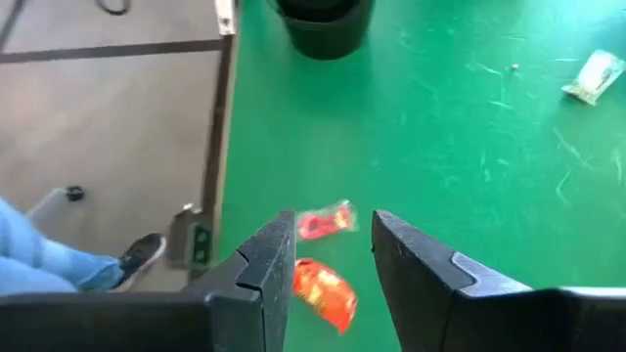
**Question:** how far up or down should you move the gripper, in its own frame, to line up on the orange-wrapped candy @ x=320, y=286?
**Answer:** down: 16 centimeters

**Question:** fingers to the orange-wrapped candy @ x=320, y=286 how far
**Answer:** around 22 centimeters

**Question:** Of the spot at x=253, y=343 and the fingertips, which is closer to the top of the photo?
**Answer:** the fingertips

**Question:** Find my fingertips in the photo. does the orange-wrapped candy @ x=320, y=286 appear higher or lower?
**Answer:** lower

